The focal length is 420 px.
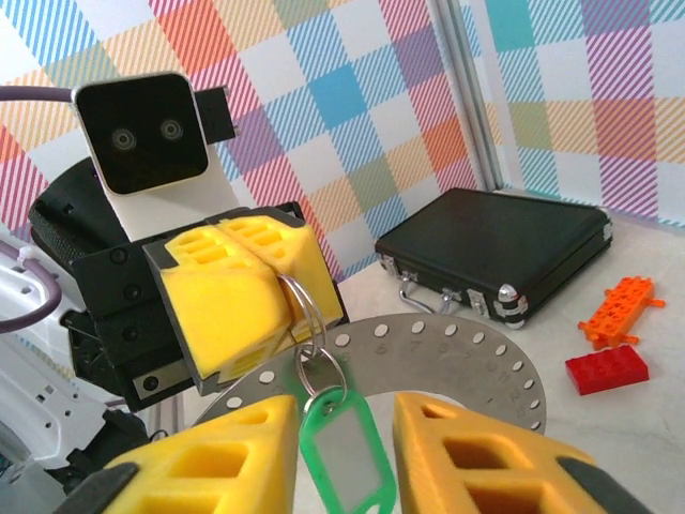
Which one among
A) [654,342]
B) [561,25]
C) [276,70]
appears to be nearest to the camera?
[654,342]

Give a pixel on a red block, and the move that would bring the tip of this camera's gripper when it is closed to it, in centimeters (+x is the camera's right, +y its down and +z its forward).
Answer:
(607,367), offset (26.2, 7.2, 31.5)

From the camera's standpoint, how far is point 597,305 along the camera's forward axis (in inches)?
19.71

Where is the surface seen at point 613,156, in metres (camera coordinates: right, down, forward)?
(0.413, -0.152, 0.624)

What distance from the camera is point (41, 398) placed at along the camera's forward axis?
40.3 cm

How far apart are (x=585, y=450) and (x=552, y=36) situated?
1.843 feet

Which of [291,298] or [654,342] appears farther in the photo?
[654,342]

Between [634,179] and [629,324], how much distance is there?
0.895 ft

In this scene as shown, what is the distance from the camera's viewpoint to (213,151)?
179 millimetres

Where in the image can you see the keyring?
(305, 305)

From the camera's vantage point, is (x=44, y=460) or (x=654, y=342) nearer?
(x=44, y=460)

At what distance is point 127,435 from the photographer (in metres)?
0.452

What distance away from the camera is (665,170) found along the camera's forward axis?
0.563m

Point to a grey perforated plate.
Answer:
(471, 347)

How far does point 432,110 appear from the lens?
0.821 m

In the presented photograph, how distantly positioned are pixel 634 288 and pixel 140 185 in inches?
20.50

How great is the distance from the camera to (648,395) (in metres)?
0.389

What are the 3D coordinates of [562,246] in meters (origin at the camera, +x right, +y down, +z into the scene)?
(0.279, -0.014, 0.520)

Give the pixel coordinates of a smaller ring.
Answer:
(322, 369)

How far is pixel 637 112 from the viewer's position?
1.833 feet

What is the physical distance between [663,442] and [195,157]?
0.426 metres
